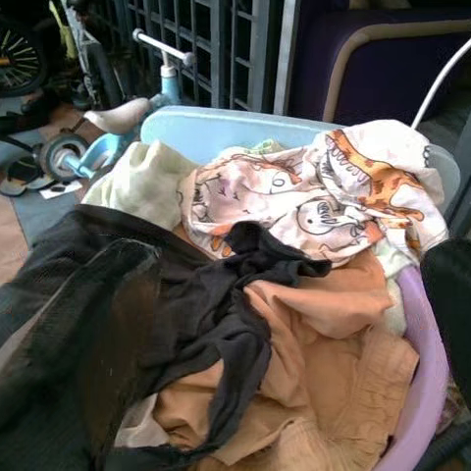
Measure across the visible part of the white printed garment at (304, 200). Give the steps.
True size: about 26.2 cm
Edge pixels: (182, 214), (441, 186)
Apparent size = sqrt((441 - 182)^2 + (214 - 186)^2) = 261 px
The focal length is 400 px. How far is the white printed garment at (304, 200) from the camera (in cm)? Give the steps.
Depth = focal length * true size / apparent size = 400 * 26.2 / 261 = 40.2 cm
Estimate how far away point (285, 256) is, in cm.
33.8
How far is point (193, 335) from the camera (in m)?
0.301
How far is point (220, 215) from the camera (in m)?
0.430
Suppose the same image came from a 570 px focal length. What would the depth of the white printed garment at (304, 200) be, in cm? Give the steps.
Depth = focal length * true size / apparent size = 570 * 26.2 / 261 = 57.2 cm
